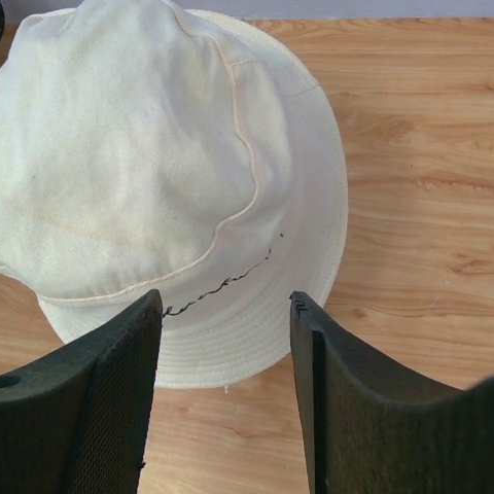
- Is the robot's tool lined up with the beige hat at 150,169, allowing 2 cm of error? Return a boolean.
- False
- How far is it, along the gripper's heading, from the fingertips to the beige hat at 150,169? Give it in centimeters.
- Around 5.7 cm.
